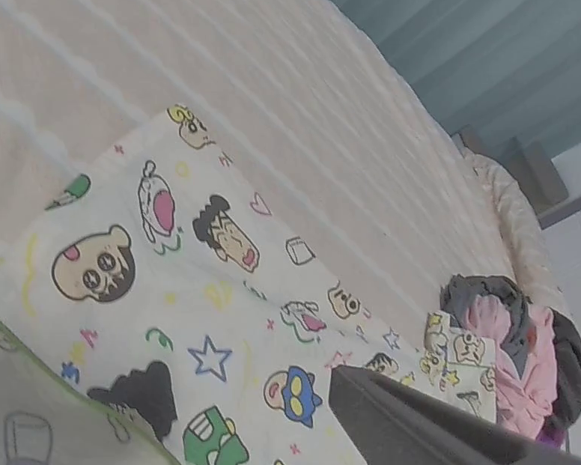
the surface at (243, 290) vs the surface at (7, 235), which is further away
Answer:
the surface at (243, 290)
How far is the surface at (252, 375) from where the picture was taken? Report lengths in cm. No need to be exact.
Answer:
about 25 cm
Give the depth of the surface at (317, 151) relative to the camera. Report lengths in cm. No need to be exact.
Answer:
about 47 cm
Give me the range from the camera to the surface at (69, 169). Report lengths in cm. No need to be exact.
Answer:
about 20 cm
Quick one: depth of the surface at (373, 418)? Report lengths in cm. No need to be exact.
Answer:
about 9 cm
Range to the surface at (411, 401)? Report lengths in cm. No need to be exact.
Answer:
about 8 cm
